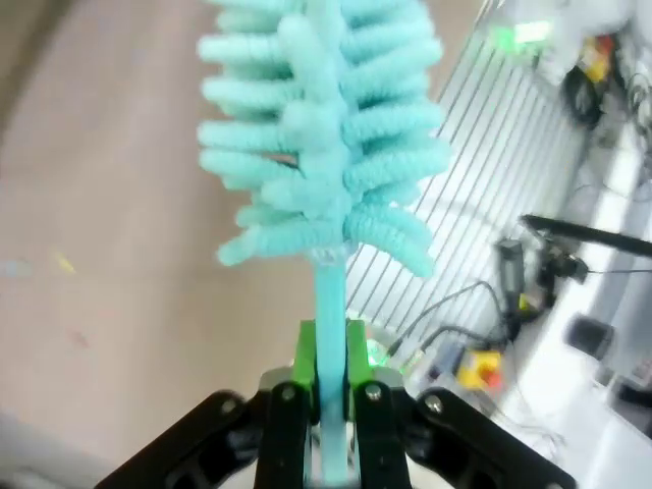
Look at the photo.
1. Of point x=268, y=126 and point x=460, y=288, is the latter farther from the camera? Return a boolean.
true
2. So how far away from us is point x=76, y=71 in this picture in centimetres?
30.0 centimetres
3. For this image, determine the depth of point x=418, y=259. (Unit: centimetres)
10.2 centimetres
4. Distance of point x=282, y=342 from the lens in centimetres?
44.6 centimetres
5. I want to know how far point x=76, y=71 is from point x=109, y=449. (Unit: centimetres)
48.0 centimetres
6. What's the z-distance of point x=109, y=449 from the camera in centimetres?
39.8 centimetres
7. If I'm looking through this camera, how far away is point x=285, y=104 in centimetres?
8.7 centimetres
